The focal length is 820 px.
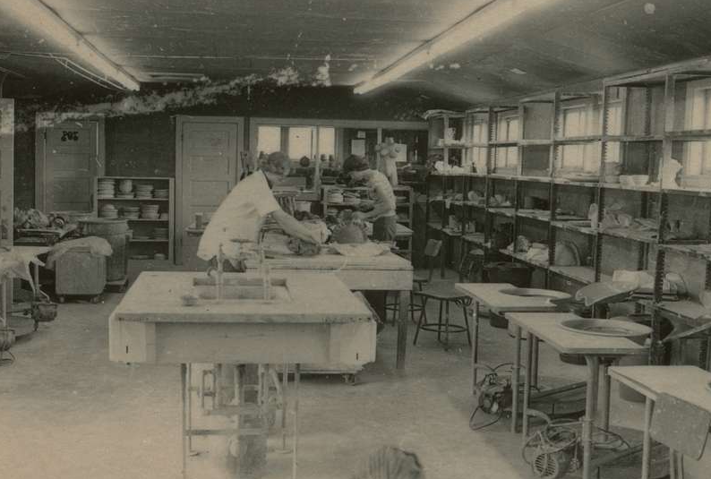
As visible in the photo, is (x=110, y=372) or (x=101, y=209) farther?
(x=101, y=209)

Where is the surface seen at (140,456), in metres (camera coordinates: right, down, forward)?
(-1.31, 1.32, 4.99)

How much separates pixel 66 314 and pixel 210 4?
4389 mm

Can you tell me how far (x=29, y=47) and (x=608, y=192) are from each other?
6.86 meters

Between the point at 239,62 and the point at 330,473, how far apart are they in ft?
26.0

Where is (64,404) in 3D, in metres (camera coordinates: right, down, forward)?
(-2.15, 1.22, 6.06)

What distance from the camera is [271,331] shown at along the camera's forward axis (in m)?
4.20

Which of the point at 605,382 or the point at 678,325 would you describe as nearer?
the point at 605,382

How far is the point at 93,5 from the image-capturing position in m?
7.43

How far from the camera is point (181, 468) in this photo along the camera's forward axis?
4.75 meters

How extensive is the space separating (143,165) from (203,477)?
1050 cm

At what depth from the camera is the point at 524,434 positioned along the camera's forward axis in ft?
17.3

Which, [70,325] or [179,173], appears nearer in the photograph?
[70,325]

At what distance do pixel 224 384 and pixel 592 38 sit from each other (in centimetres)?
491

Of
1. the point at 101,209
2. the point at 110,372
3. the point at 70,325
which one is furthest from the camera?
the point at 101,209

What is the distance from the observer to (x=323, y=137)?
1470 centimetres

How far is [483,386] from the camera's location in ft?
19.8

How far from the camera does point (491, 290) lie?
6.19 meters

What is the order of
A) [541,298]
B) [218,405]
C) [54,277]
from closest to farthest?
[218,405]
[541,298]
[54,277]

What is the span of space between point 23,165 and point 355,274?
949 centimetres

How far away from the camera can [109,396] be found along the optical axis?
6288mm

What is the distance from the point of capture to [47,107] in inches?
554

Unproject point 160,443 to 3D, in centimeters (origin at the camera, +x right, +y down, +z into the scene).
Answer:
(-124, 130, 524)
